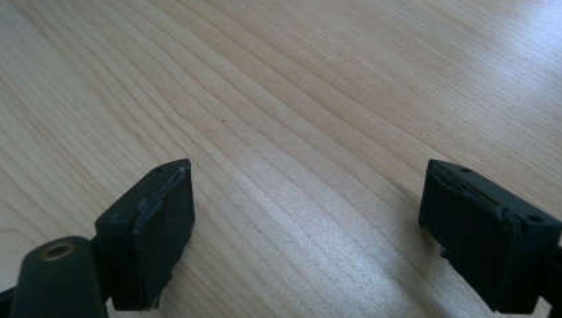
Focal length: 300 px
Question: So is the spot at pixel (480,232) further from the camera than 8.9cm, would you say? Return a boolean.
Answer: False

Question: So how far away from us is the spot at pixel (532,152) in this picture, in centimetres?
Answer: I'd say 11.5cm.

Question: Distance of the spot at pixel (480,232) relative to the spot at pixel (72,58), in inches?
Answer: 6.9in

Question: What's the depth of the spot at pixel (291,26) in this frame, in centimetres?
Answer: Its depth is about 15.1cm.

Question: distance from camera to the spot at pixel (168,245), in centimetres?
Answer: About 7.2cm.

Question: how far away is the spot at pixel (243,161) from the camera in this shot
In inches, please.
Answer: I'd estimate 4.5in.

